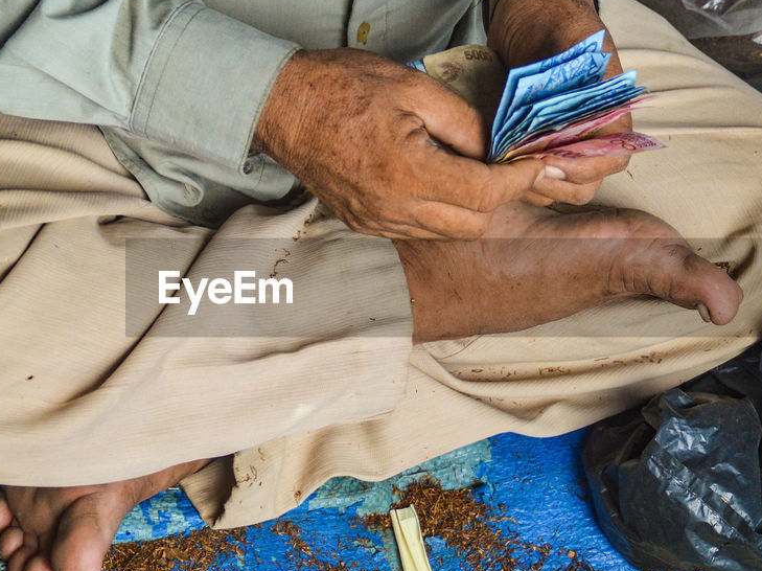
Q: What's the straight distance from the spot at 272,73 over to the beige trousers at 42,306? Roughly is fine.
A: About 204 mm apart.
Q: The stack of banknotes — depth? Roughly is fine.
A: 643 mm or so.
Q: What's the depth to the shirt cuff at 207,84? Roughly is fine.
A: Its depth is about 681 mm.
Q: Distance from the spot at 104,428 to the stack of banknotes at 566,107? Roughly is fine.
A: 341 mm
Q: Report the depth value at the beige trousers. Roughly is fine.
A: The depth is 724 mm.
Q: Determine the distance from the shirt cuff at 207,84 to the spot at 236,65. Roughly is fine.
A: Close to 20 mm.
